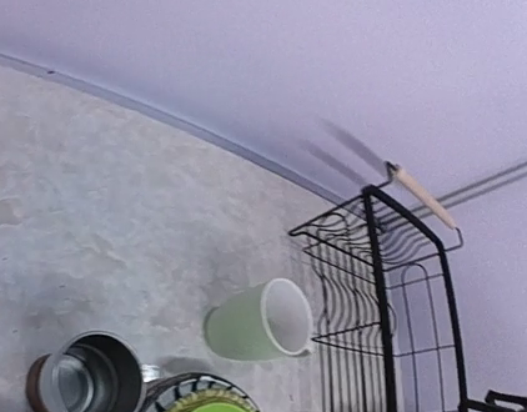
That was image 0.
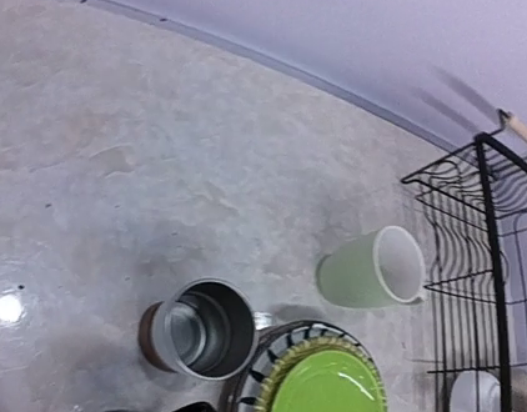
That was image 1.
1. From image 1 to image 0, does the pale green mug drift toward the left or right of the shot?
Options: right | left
left
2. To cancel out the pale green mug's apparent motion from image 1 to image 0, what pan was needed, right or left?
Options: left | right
left
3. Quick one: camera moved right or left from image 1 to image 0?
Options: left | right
right
